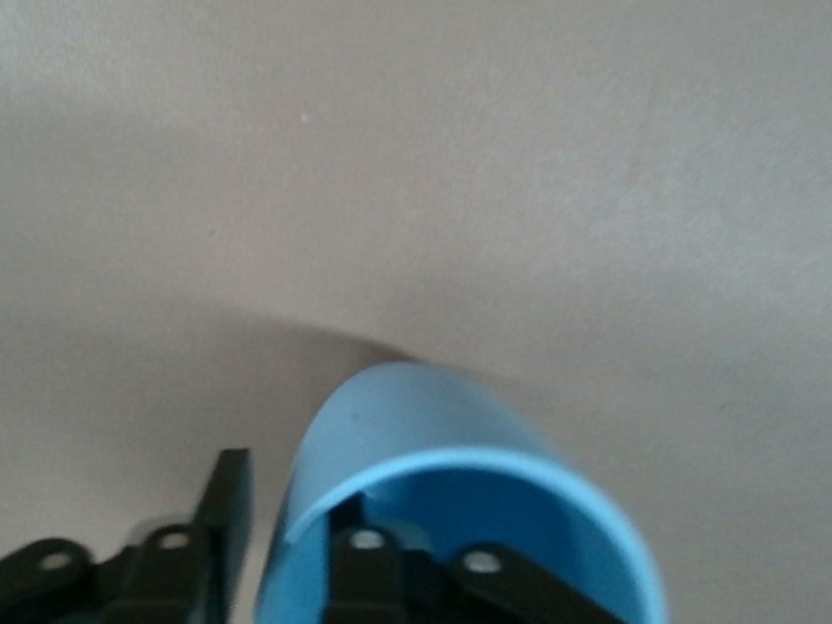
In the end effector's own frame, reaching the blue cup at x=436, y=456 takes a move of 3.1 centimeters to the right, 2.8 centimeters up and 3.3 centimeters back.
